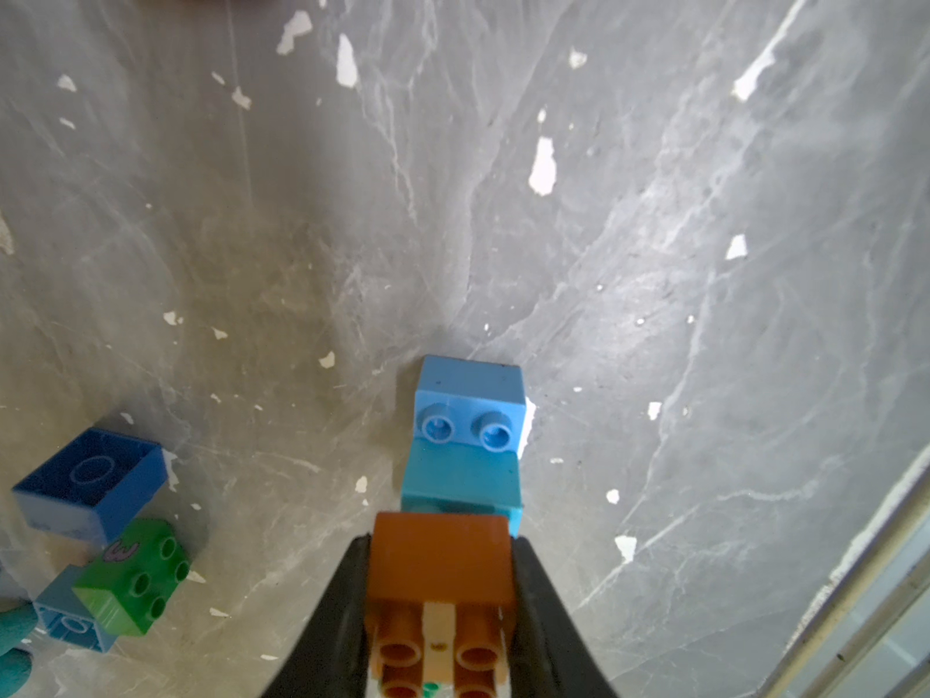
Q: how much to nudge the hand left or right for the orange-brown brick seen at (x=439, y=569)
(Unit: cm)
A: Looks like 0.2 cm to the right.
